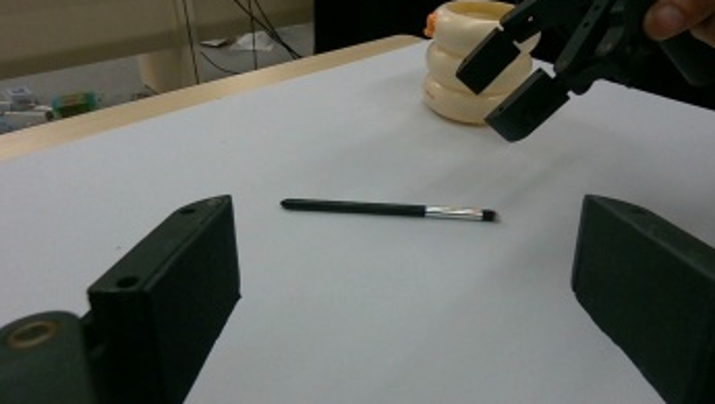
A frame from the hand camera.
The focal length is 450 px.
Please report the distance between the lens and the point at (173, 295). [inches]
The point at (173, 295) sits about 2.8in away.
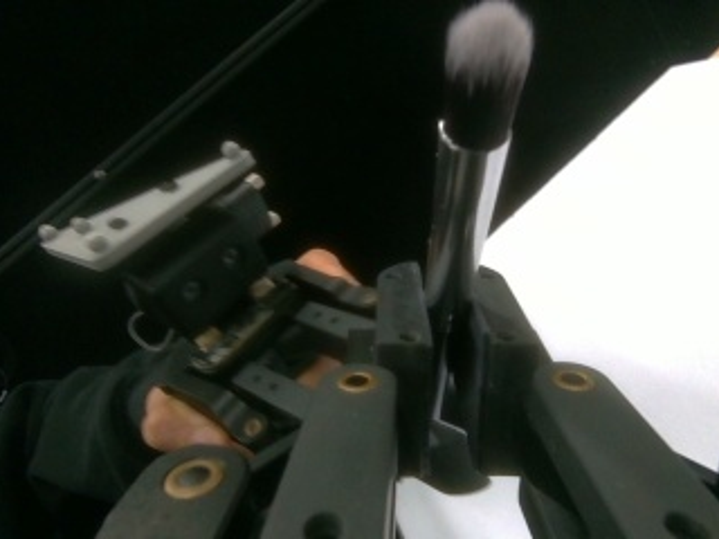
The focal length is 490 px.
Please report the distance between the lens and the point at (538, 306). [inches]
The point at (538, 306) sits about 14.1in away.
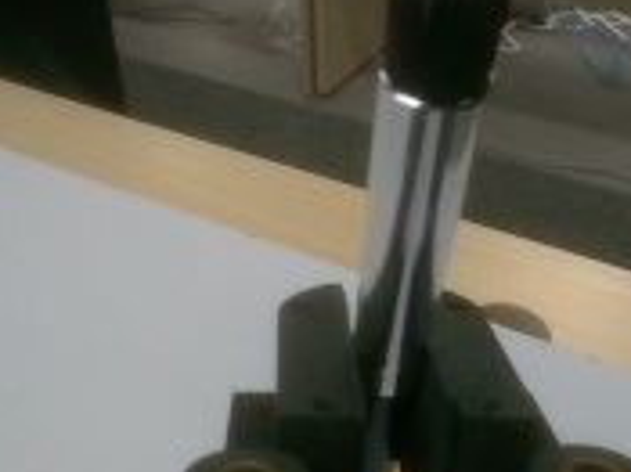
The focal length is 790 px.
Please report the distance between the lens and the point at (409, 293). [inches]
The point at (409, 293) sits about 3.2in away.
